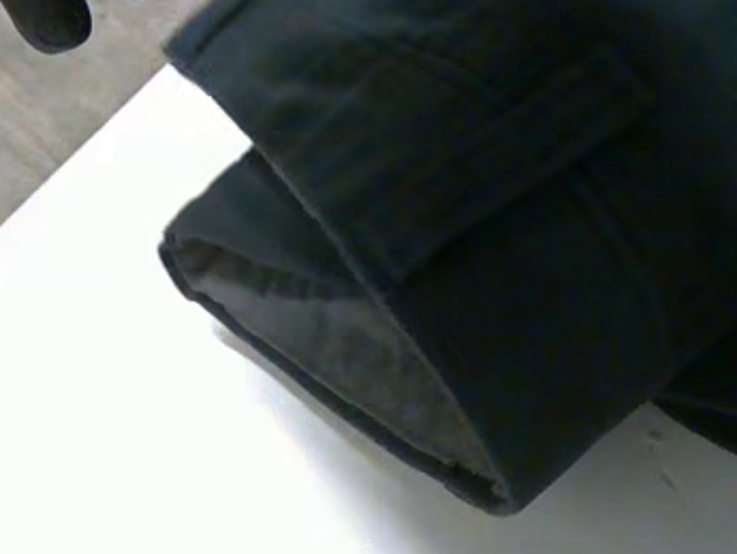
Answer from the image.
### Is the surface at (67, 334) located more distant from the camera compared to the surface at (122, 41)?
1) No 2) Yes
1) No

### I want to know how far the surface at (157, 31) is from the camera.
1) 35 centimetres 2) 120 centimetres 3) 65 centimetres 4) 19 centimetres
3) 65 centimetres

### Along the viewing direction, how far away is the surface at (35, 120)?
1) 41 centimetres 2) 62 centimetres
2) 62 centimetres

### Next, the distance between the surface at (97, 26) and the surface at (122, 41). In centimetres, please. Roughly is fine.
2 centimetres

### I need to know: is the surface at (41, 118) over 45 centimetres from the camera?
1) Yes 2) No
1) Yes

### How far off is the surface at (35, 120) from the surface at (67, 334)?
1) 30 centimetres 2) 9 centimetres 3) 5 centimetres 4) 16 centimetres
1) 30 centimetres

### Not the pixel distance, the real one: how far is the surface at (41, 118) from the surface at (157, 31)?
1) 11 centimetres 2) 6 centimetres 3) 3 centimetres 4) 21 centimetres
1) 11 centimetres

